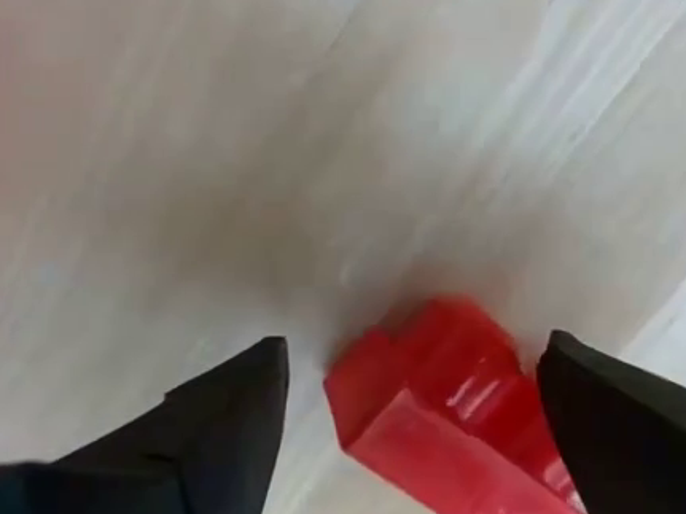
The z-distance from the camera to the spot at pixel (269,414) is 91 mm.
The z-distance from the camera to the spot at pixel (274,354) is 95 mm.
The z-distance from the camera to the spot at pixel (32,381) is 123 mm.
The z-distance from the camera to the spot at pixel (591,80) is 112 mm.
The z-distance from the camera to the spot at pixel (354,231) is 119 mm.
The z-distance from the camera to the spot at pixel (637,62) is 112 mm.
